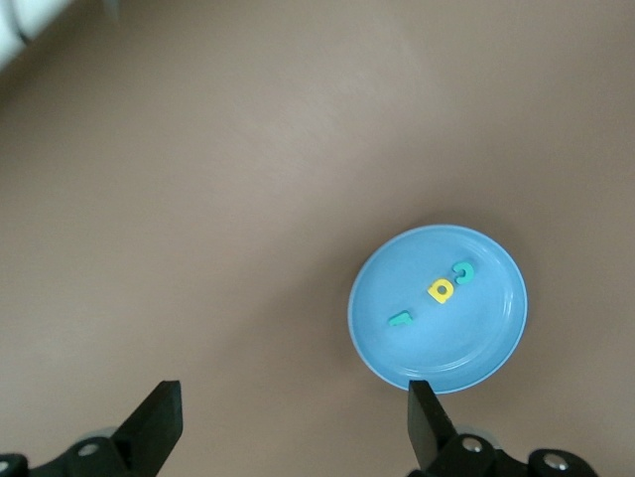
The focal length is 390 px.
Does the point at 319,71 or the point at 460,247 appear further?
the point at 460,247

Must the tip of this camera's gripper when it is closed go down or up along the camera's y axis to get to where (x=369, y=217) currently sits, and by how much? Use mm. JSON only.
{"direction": "up", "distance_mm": 91}

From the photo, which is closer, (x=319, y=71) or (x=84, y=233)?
(x=319, y=71)

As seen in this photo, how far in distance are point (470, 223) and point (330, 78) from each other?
22.1 centimetres

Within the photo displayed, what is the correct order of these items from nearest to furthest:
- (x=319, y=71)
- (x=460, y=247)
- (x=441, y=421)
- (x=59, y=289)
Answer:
(x=441, y=421), (x=319, y=71), (x=460, y=247), (x=59, y=289)

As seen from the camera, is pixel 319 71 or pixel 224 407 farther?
pixel 224 407

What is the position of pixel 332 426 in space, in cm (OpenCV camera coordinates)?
(1.6, 23.3, 48.5)

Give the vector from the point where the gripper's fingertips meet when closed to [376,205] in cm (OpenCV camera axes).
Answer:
(7.3, -10.4, 26.6)

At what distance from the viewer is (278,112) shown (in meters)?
0.414

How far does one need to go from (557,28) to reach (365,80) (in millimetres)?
201

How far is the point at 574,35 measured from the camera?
39.1 centimetres

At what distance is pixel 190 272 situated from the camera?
17.76 inches

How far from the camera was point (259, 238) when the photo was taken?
44.1cm

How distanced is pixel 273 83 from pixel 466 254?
28.4 cm

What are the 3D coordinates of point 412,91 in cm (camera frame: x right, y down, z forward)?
(9.7, -16.0, 40.6)

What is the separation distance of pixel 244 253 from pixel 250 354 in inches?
4.94

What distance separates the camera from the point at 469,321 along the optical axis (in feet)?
1.473

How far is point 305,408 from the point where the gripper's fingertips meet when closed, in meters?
0.349

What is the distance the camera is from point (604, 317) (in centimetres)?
44.8

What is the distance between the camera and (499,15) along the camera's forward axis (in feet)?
1.278

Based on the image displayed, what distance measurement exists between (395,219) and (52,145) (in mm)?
394

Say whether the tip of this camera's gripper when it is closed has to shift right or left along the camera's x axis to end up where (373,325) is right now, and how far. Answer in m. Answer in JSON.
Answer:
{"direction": "right", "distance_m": 0.072}

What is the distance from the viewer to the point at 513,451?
48.4 cm

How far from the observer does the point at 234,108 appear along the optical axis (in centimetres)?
41.4

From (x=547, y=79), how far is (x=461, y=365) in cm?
33.0

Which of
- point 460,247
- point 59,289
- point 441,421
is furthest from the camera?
point 59,289

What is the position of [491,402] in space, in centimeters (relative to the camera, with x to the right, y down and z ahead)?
(21.2, 19.8, 47.3)
